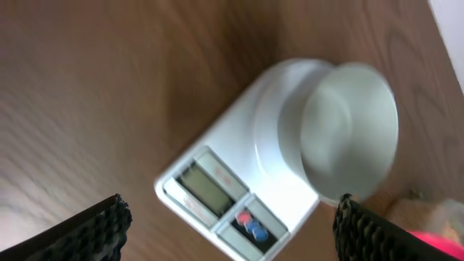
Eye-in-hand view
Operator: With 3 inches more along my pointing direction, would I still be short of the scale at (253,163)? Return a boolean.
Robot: True
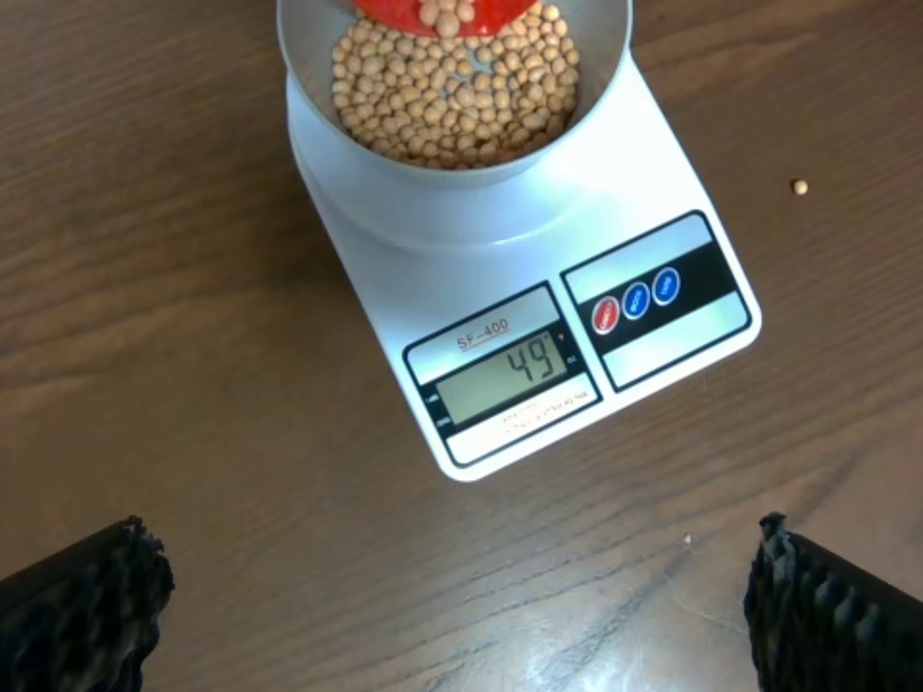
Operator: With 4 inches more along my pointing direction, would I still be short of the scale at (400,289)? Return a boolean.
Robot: True
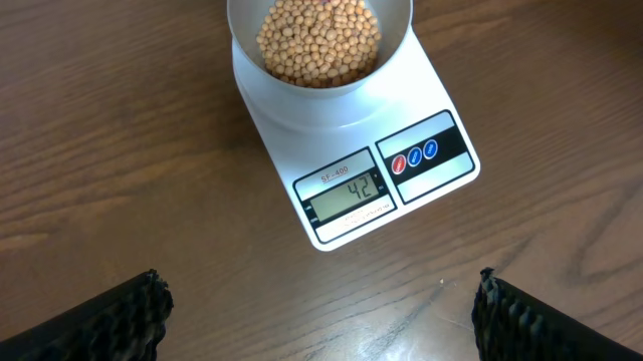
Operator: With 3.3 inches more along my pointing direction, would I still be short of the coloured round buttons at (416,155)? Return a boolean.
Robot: True
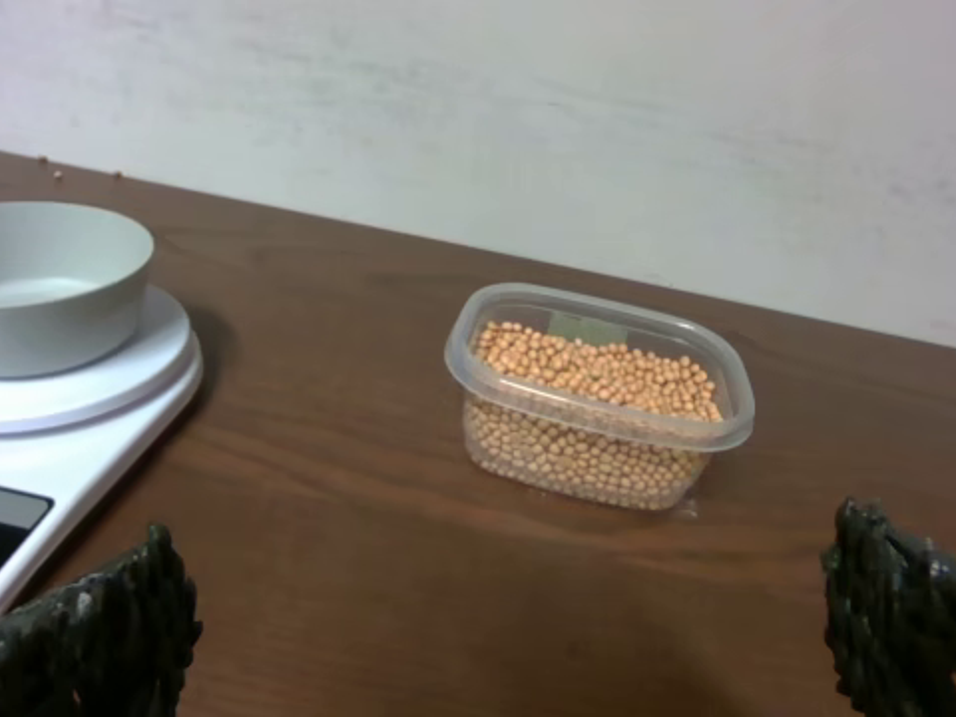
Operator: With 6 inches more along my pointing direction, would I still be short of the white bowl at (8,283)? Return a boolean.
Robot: True
